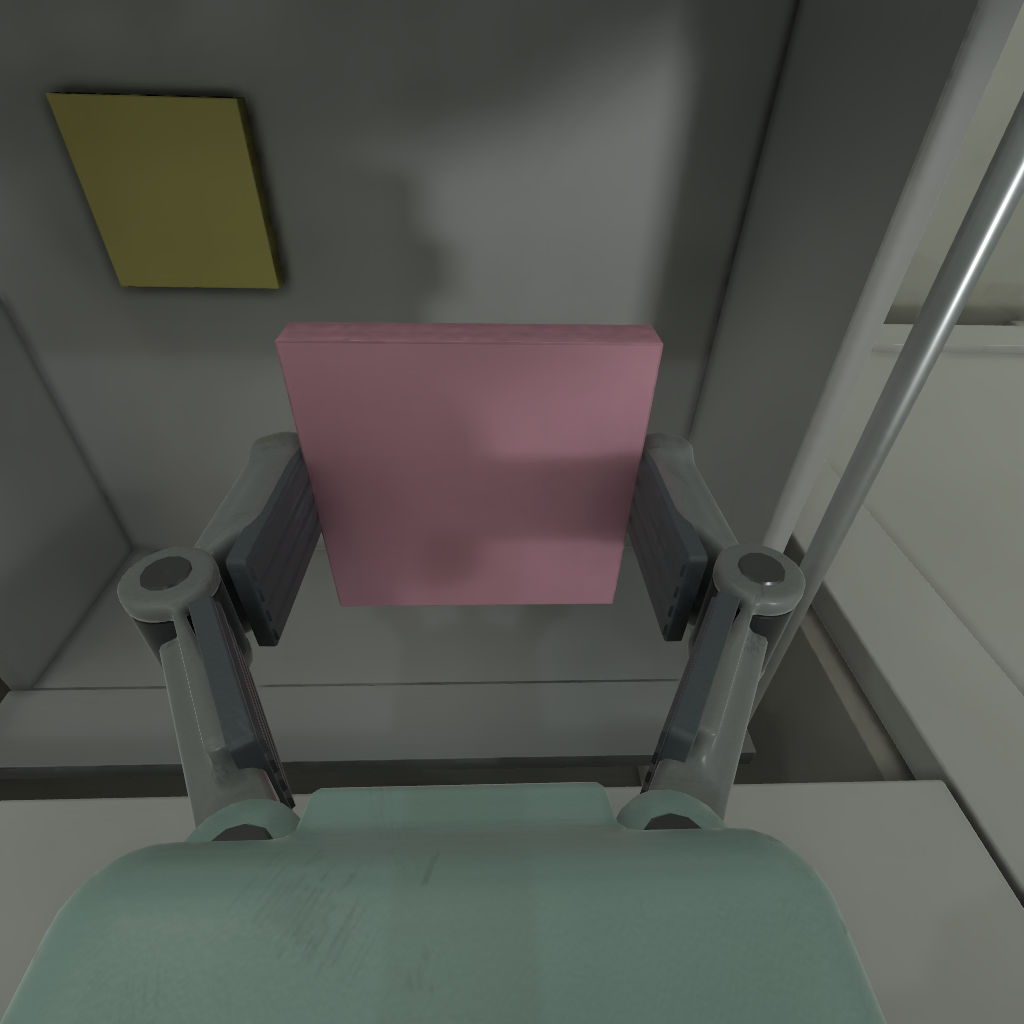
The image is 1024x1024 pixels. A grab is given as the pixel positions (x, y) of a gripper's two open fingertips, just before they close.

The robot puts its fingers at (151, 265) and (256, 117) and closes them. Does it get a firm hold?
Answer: No

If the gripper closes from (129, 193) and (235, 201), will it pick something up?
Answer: No

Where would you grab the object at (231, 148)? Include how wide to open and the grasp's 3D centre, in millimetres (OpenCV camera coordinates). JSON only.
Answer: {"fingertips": [[81, 196], [281, 198]], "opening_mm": 90, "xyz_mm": [-151, -144, 260]}

